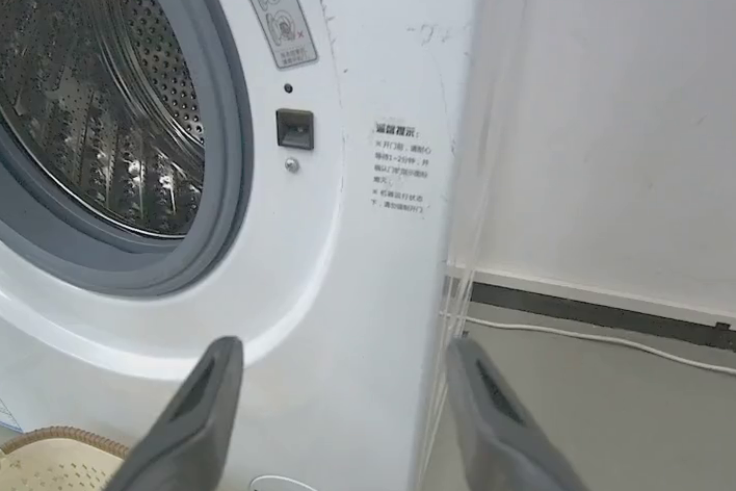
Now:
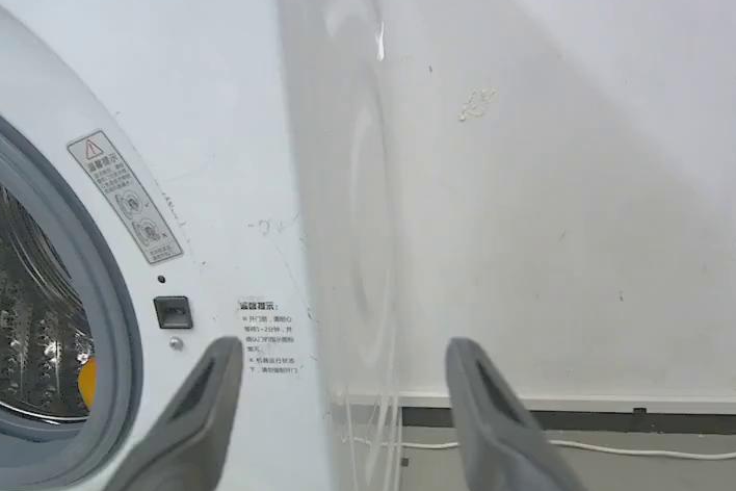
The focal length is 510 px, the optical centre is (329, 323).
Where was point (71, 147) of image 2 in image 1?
out of view
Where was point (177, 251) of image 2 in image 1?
[311, 56]
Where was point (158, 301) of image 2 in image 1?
[281, 113]
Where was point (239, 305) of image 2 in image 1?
[375, 127]
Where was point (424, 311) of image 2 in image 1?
[521, 183]
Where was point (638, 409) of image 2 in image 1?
[721, 324]
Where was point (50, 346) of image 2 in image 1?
[134, 164]
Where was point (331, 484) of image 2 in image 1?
[427, 333]
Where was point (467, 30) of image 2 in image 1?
out of view
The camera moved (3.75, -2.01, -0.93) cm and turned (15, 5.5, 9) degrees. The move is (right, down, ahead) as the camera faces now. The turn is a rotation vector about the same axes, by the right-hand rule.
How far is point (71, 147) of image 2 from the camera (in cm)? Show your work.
Match in image 1: out of view, so can't triangulate
Depth by eye ≈ 28.6 cm
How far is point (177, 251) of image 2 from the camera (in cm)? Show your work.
Match in image 1: (311, 56)
Lens distortion: small
With the camera's turn undone = (311, 56) rotated by (-15, -5.5, -9) degrees = (237, 215)
Shift in x = 237 − 177 = 60 px
Pixels from centre = 237 − 329 = -92 px
Depth = (focal length × move right − pixels from centre × move ahead) ÷ shift = (510 × 3.75 − (-92) × (-0.93)) ÷ 60 = (1912.5 − 85.56) ÷ 60 = 1826.94 ÷ 60 = 30.4 cm
